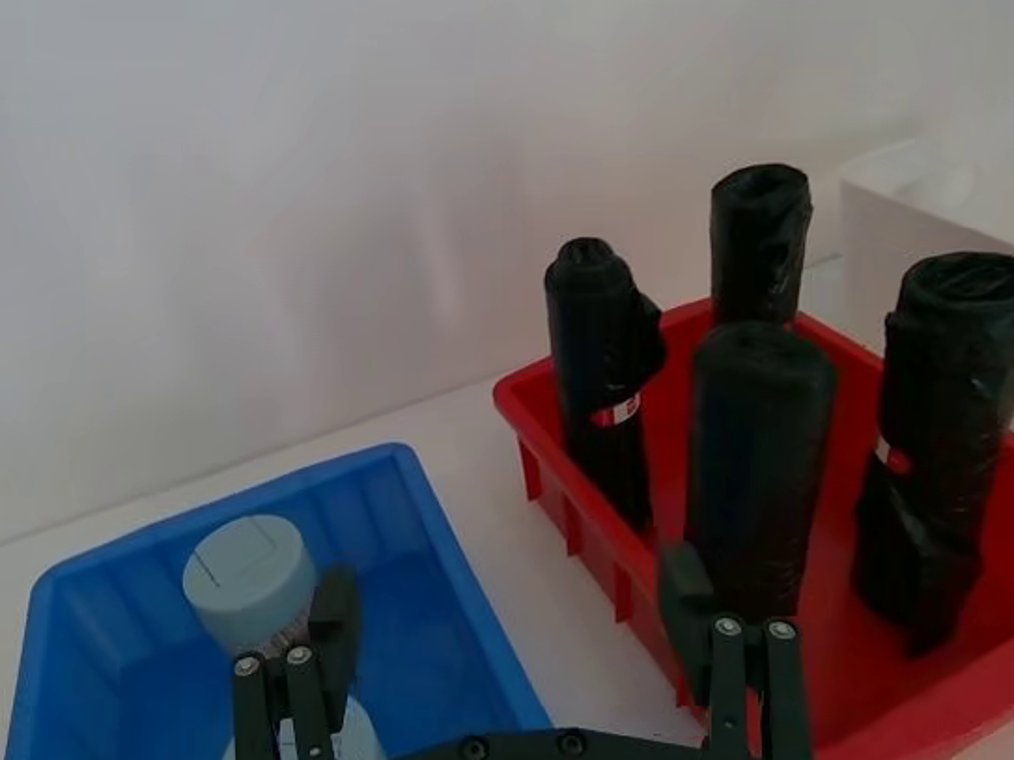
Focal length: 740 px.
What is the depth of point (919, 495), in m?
0.278
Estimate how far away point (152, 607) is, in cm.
34.6
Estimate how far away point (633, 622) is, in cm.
33.5
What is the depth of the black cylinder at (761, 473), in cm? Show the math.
Physical size ≈ 4.1 cm
Edges: (690, 470), (821, 476)
Apparent size = √((821 − 690)² + (476 − 470)²) = 131 px
Distance = focal length × physical size ÷ apparent size = 740 × 4.1 ÷ 131 = 23.2 cm
